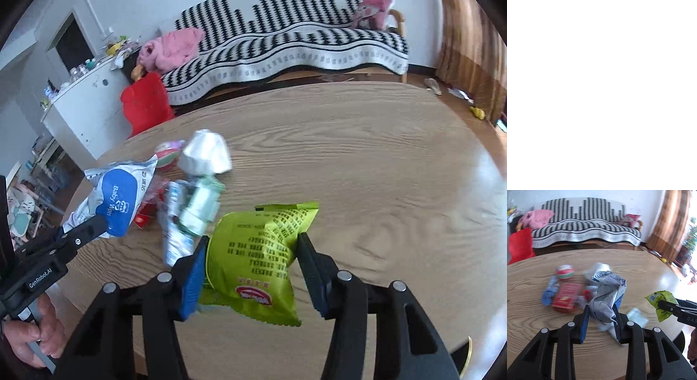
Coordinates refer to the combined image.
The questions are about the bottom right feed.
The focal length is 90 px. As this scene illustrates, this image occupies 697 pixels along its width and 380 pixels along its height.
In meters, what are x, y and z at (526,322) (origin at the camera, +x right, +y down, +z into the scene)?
(-0.204, 0.104, 0.163)

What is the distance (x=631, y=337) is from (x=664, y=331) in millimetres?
246

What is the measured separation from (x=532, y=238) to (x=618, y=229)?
1002 millimetres

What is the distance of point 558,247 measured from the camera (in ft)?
2.821

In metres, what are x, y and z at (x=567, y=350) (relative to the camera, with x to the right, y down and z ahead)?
(-0.022, 0.043, 0.044)

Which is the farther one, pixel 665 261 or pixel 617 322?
pixel 665 261

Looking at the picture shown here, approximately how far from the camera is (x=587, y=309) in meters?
0.107

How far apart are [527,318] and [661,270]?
0.645 m

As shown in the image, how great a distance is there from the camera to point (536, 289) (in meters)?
0.242

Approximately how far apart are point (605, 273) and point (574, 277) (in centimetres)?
18.6

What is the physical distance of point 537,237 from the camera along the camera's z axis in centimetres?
68.1

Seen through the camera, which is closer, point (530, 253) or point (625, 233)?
point (530, 253)

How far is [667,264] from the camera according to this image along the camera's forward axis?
1574mm

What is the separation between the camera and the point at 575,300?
0.700 ft

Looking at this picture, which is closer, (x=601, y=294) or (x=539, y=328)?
(x=601, y=294)

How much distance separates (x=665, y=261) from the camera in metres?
1.592

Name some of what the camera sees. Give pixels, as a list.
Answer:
- wooden worktop (519, 292)

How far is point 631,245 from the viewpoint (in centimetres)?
111.3
